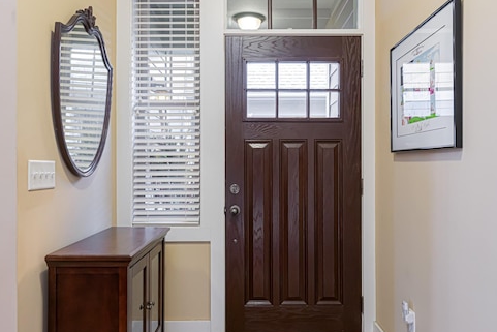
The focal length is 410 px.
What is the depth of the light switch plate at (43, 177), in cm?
175.4
